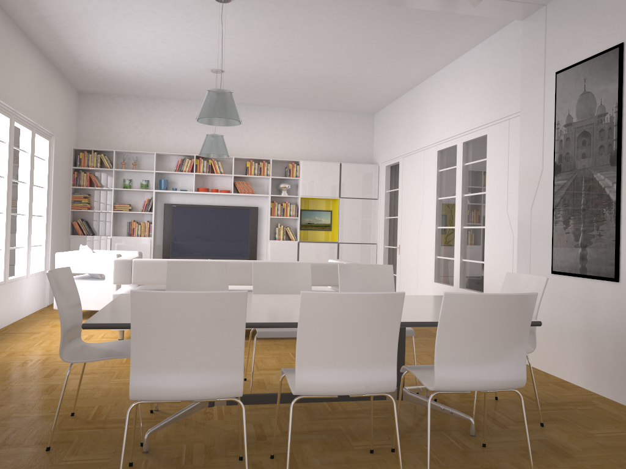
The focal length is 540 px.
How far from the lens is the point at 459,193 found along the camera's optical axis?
6.89 m

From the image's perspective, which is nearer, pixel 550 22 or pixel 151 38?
pixel 550 22

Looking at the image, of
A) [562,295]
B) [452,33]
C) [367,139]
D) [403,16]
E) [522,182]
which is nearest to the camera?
[562,295]

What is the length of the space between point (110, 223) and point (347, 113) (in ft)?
15.7

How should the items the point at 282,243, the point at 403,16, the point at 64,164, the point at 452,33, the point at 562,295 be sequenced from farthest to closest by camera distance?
the point at 282,243, the point at 64,164, the point at 452,33, the point at 403,16, the point at 562,295

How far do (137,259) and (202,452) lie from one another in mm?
3123

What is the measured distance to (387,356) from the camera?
2473mm

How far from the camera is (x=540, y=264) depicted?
4931 mm

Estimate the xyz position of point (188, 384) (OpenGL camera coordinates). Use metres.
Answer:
(-0.52, -0.68, -2.27)

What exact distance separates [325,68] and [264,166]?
263 cm

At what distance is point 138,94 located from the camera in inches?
372

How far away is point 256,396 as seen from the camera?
329 centimetres

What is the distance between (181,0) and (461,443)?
480cm

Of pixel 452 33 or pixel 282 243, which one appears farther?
pixel 282 243

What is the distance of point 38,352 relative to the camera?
5.02 m

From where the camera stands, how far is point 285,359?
16.4ft

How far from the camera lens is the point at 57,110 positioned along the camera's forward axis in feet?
26.6

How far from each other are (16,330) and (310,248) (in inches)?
199

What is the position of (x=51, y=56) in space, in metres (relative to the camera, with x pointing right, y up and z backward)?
(-3.61, 2.30, -7.46)

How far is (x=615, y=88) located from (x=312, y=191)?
622 centimetres

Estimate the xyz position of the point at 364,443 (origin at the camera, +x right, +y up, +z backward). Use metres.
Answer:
(0.29, -1.24, -3.06)

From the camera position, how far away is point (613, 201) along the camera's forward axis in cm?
405

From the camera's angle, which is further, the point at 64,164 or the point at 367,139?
the point at 367,139
